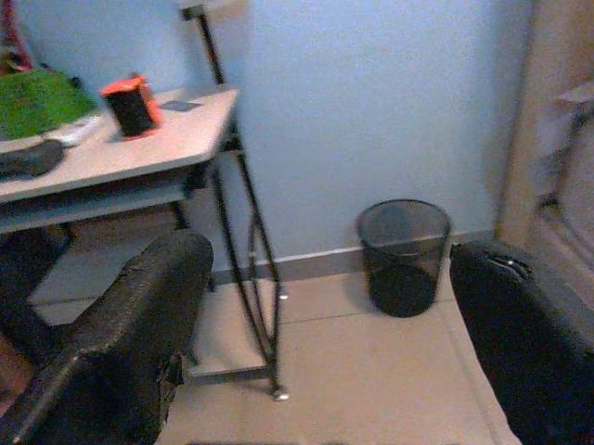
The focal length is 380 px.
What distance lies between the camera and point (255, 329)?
0.836 meters

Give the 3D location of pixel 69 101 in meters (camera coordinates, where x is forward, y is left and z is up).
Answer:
(0.820, 0.508, 0.266)

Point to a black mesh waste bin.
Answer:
(404, 255)

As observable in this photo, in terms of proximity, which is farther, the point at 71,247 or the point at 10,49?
the point at 71,247

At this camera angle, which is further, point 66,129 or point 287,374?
point 287,374

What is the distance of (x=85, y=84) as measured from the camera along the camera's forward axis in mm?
897

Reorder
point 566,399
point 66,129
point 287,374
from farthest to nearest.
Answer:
point 287,374
point 66,129
point 566,399

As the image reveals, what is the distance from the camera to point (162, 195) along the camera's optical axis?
0.595 meters

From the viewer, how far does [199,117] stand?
69.0cm

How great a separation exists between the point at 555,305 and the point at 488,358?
2.3cm

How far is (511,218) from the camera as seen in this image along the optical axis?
1.012 m

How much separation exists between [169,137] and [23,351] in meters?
0.683

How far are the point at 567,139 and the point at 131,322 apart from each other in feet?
3.106

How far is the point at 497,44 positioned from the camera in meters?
0.870

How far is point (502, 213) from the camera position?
3.471 feet

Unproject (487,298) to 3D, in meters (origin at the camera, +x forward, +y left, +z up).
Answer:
(0.080, -0.040, -0.016)

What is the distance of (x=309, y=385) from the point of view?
93.8 cm

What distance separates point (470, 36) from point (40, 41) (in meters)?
0.979
